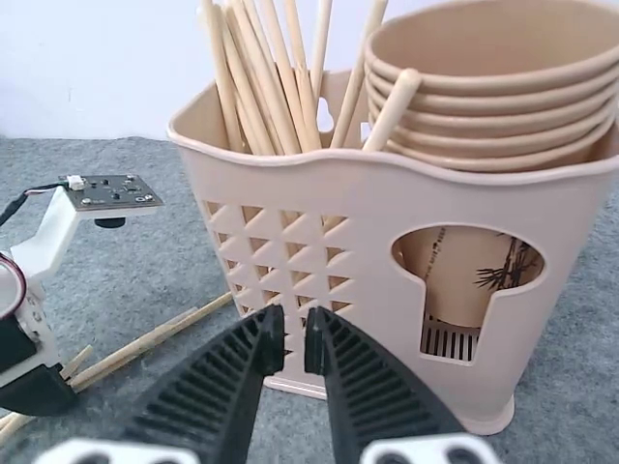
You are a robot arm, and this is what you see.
real distance the chopstick located at (154, 338) to the beige basket located at (368, 242) - 0.189 m
the chopstick located at (154, 338) distance from viewpoint - 0.284 m
the spot at (509, 346) → the spot at (254, 124) length - 0.143 m
the beige basket located at (368, 242) depth value - 0.159 m
the spot at (254, 124) camera distance - 0.192 m
measured depth of the spot at (214, 398) - 0.088 m
the spot at (362, 54) distance from viewpoint - 0.166 m
